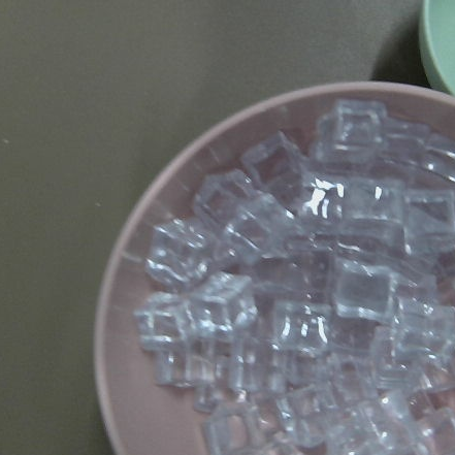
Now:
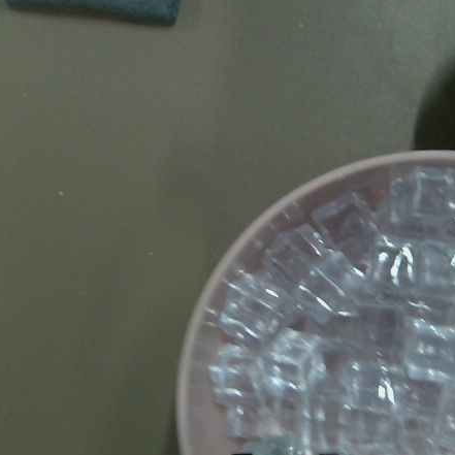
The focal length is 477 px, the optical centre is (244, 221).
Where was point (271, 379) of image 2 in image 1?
[201, 322]
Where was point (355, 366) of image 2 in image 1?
[288, 307]
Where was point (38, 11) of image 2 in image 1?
out of view
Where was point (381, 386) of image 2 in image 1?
[312, 326]
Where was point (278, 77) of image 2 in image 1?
[227, 25]
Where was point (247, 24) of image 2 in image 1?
out of view
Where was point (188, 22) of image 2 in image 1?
out of view
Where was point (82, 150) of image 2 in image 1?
[22, 95]
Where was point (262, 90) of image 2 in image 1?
[211, 38]
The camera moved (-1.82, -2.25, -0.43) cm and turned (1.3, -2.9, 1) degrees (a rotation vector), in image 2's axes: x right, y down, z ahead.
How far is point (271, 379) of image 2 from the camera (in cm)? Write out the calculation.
Match in image 1: (201, 322)
Lens distortion: small
Corrected for the turn = (201, 322) rotated by (-1.3, 2.9, -1) degrees = (227, 334)
Shift in y = 334 - 379 = -45 px
Pixels from centre = 334 - 221 = 113 px
Depth = (focal length × move down - pixels from centre × move ahead) / shift = (477 × (-2.25) - 113 × (-0.43)) / (-45) = (-1073.25 - (-48.59)) / (-45) = -1024.66 / (-45) = 22.8 cm
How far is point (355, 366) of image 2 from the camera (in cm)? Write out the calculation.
Match in image 1: (288, 307)
Lens distortion: small
Corrected for the turn = (288, 307) rotated by (-1.3, 2.9, -1) degrees = (314, 318)
Shift in y = 318 - 366 = -48 px
Pixels from centre = 318 - 221 = 97 px
Depth = (focal length × move down - pixels from centre × move ahead) / shift = (477 × (-2.25) - 97 × (-0.43)) / (-48) = (-1073.25 - (-41.71)) / (-48) = -1031.54 / (-48) = 21.5 cm
